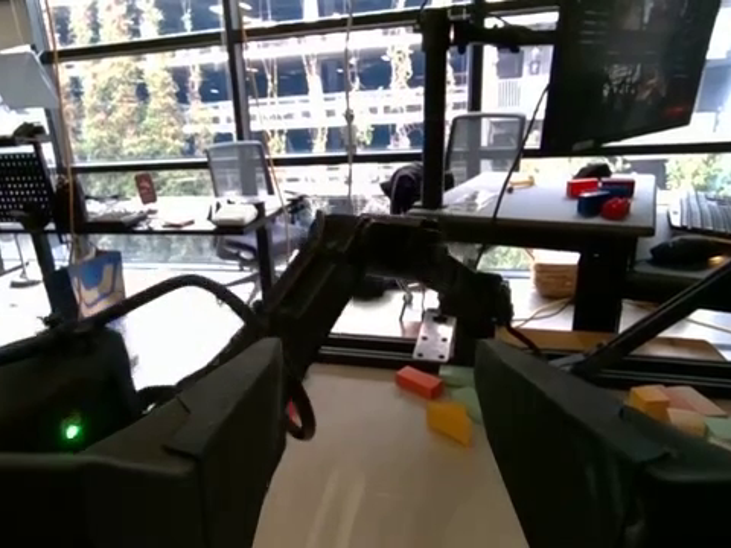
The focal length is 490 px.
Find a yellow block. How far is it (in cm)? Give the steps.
Position in the image: (446, 413)
Opposite edges: (428, 423), (471, 423)
Size in pixels = 471 − 428 = 43 px
Physical size ≈ 5.0 cm
Distance = focal length × physical size ÷ size in pixels = 490 × 5.0 ÷ 43 = 57.0 cm
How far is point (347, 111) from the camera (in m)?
3.306
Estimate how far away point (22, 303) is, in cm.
360.3
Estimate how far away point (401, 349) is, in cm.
75.9
